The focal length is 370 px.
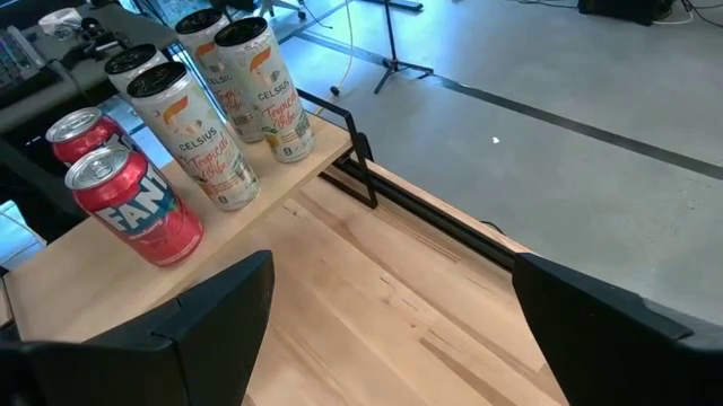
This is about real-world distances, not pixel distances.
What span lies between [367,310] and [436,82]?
2044 mm

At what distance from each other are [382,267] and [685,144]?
5.858 ft

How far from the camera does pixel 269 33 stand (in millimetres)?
353

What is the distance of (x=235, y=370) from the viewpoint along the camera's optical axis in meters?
0.080

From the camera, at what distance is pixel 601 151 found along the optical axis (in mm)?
1657

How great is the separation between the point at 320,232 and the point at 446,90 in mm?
1861

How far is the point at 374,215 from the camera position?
56.2 cm

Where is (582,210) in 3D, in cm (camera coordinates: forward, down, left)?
(148.8, 3.1, -87.4)

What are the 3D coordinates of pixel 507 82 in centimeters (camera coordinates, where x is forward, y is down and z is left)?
(211.8, -69.9, -80.8)

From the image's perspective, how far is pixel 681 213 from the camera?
1.388m

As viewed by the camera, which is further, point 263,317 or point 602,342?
point 263,317

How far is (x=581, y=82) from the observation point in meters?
1.993

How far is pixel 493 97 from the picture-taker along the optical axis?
6.771ft

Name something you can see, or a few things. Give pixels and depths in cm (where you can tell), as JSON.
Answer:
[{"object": "red cans", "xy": [119, 197], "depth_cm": 30.0}, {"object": "white cans", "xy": [220, 107]}]

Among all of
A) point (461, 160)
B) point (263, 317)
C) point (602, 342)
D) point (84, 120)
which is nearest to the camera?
point (602, 342)

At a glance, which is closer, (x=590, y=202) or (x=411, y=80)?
(x=590, y=202)

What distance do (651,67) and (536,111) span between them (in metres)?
0.696

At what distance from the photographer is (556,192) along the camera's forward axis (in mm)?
1571
